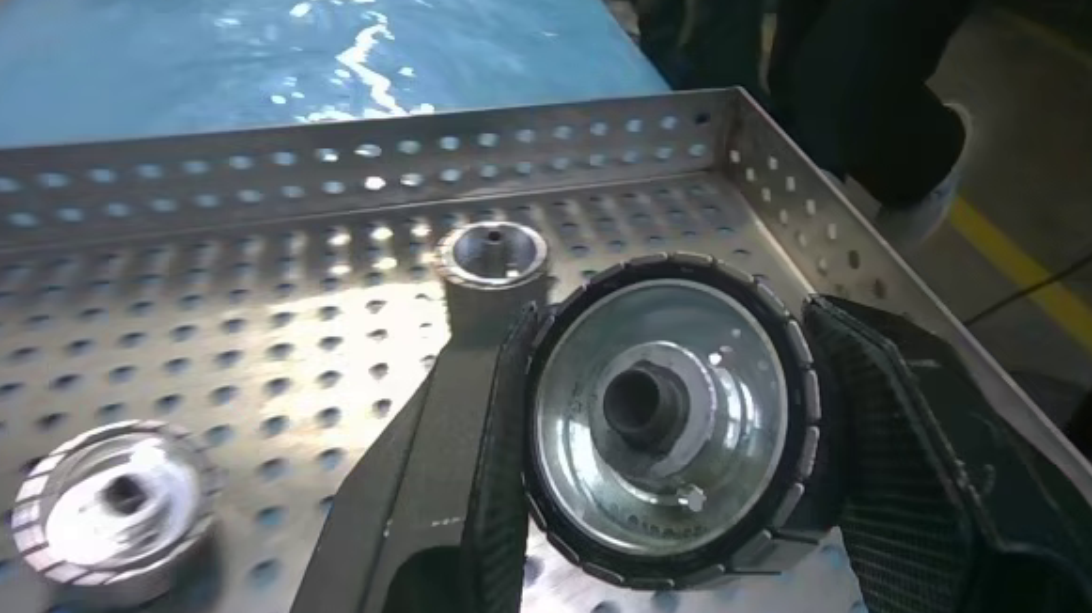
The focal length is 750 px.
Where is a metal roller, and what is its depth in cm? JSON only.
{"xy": [115, 508], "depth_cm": 17.9}
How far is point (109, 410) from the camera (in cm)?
22.2
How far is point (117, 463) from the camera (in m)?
0.182
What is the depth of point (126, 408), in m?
0.223
